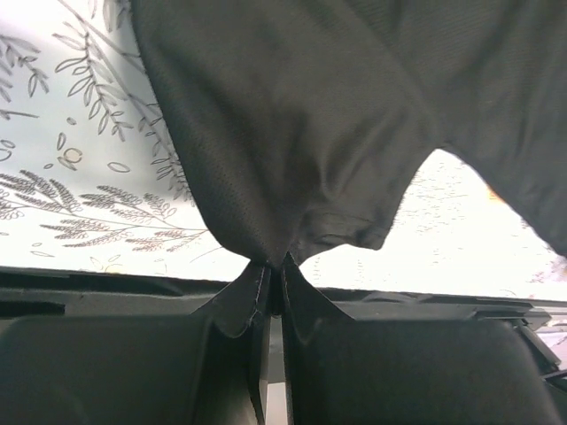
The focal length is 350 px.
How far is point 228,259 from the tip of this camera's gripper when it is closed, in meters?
0.052

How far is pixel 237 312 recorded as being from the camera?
0.267 feet

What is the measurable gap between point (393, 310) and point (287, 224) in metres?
0.187

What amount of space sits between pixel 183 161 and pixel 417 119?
11.7 centimetres

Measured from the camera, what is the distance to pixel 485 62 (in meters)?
0.166

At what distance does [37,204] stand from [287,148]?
0.106 meters

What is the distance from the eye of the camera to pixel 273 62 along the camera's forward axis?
0.134 m

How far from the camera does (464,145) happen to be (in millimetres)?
195

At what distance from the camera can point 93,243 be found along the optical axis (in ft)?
0.517

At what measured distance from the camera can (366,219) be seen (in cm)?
20.5

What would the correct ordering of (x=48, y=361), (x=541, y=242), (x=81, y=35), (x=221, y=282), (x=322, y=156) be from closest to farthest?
(x=48, y=361) → (x=81, y=35) → (x=322, y=156) → (x=221, y=282) → (x=541, y=242)

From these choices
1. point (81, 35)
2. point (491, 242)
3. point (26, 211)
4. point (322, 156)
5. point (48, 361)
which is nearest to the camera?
point (48, 361)

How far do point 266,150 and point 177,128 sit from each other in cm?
4.1

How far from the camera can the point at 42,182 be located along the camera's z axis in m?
0.132

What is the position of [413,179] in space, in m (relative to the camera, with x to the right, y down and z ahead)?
(0.078, -0.021, 0.199)

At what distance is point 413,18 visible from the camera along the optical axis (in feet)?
0.455

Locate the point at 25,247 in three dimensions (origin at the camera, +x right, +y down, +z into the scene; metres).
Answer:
(-0.108, 0.014, 0.147)

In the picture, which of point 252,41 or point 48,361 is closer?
point 48,361

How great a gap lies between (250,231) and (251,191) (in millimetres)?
19

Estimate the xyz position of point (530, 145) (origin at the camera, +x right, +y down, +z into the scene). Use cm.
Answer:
(15.5, -4.3, 21.0)

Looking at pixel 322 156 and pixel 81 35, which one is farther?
pixel 322 156

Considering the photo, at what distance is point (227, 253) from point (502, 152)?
0.571ft

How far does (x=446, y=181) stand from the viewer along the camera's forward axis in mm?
214

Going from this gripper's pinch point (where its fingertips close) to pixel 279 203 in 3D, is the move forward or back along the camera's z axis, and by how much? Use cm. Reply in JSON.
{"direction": "forward", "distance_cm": 2.3}

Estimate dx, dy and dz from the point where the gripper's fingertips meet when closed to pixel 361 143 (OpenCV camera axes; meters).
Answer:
(0.043, -0.053, 0.021)

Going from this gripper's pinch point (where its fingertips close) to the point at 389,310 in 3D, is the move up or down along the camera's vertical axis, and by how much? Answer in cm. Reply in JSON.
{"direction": "down", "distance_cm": 6.7}

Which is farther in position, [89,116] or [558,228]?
[558,228]
